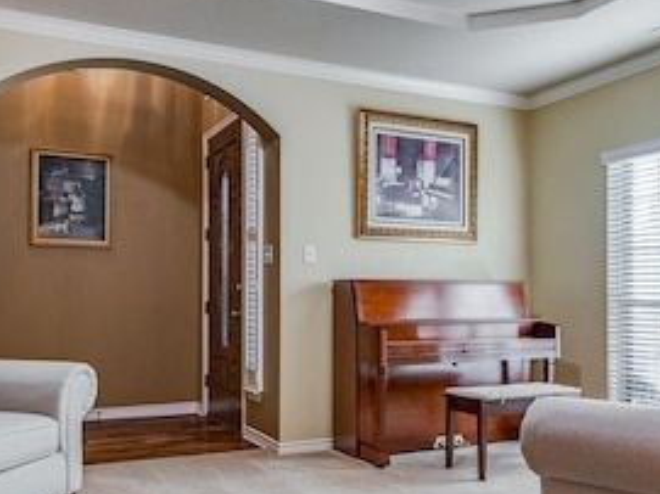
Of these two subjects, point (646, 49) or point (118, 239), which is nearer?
point (646, 49)

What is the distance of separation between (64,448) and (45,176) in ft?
10.0

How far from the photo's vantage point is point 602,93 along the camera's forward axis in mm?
4721

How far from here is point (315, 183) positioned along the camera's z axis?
4429 mm

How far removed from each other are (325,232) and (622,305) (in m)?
1.89

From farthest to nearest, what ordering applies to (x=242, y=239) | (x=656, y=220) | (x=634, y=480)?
(x=242, y=239) > (x=656, y=220) > (x=634, y=480)

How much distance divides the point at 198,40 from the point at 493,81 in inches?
78.7

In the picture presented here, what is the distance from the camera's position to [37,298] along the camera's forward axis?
208 inches

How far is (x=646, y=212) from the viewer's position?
171 inches

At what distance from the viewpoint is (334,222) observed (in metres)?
4.48

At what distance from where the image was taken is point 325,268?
443cm

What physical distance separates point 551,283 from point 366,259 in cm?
138

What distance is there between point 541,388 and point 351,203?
1600 mm

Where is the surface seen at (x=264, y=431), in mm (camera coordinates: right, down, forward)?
(-424, 1190, 4434)

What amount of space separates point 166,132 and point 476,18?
291cm

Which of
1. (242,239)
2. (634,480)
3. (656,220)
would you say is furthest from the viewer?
(242,239)

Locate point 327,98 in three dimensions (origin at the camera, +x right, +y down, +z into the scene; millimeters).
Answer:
(-24, -908, 4539)

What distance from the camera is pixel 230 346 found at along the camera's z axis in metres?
5.24

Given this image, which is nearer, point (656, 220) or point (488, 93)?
point (656, 220)

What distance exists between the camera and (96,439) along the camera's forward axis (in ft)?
15.2

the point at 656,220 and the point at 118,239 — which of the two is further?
the point at 118,239

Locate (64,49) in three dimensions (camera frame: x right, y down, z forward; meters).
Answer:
(-1.40, -1.02, 3.79)

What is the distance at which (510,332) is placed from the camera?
14.7 feet
